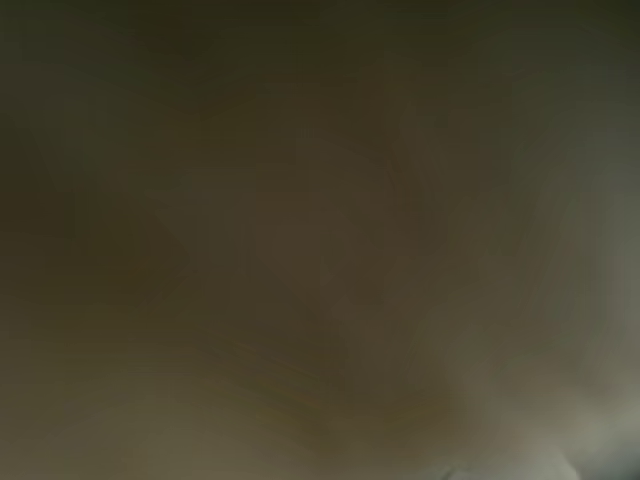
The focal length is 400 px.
In the real scene, the point at (17, 445) and the point at (355, 44) are separated by 20.0 cm, point to point.
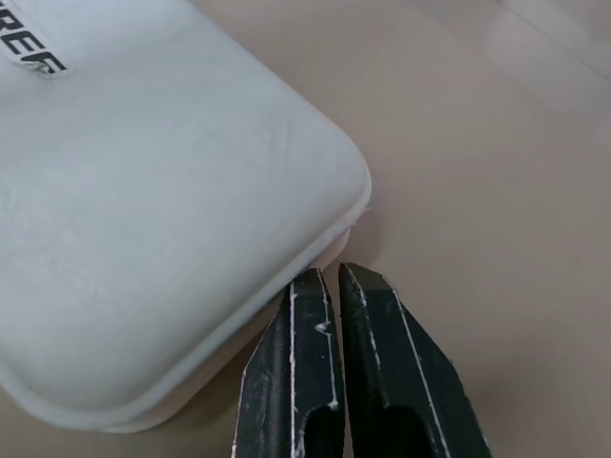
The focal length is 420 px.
In the real scene, the point at (147, 11) and the point at (380, 354) are separated by 10.7 cm, point to point.
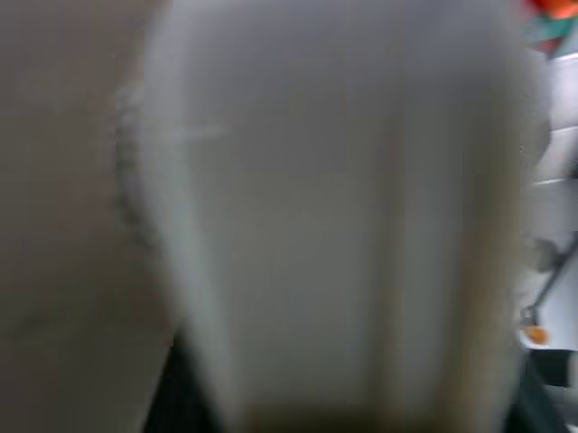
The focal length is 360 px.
In the real scene, the point at (370, 254) and the point at (480, 286) are separated by 2.5 cm, point to point.
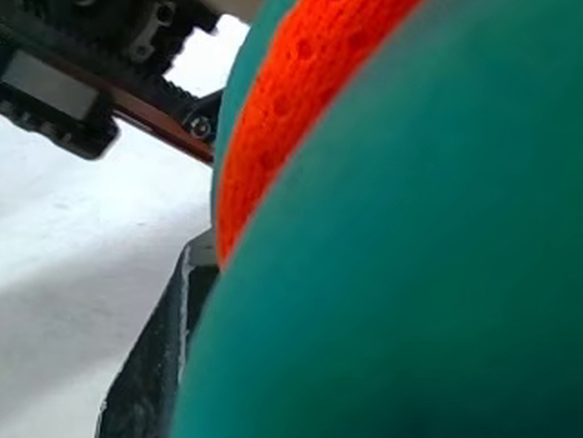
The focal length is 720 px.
In the real scene, the point at (385, 248) and the point at (19, 431) are separated by 26.1 cm, point to point.
